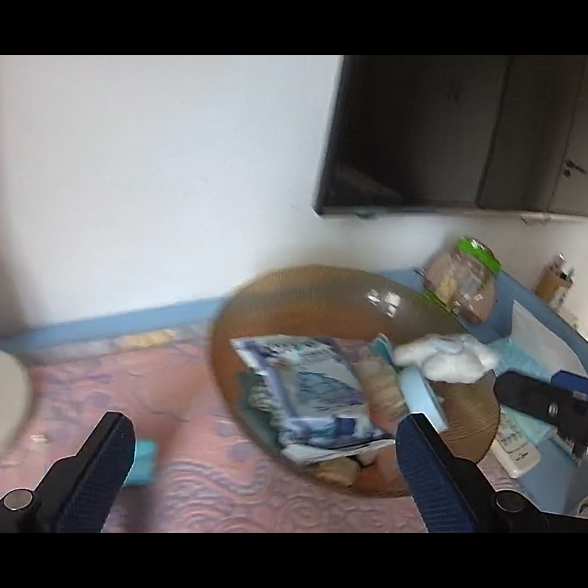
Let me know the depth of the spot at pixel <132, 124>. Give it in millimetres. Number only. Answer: 338
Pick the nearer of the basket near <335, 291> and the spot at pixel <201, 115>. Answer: spot at pixel <201, 115>
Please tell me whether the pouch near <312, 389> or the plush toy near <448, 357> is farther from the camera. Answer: plush toy
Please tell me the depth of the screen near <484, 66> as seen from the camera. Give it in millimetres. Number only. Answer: 366
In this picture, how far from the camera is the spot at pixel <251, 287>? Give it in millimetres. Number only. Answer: 394
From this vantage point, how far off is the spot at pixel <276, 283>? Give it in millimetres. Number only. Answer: 417
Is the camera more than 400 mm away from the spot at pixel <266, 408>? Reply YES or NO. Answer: NO
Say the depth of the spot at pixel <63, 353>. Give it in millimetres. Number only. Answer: 374
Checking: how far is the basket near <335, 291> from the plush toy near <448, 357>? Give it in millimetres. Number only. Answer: 154
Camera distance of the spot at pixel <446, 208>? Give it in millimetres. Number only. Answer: 466
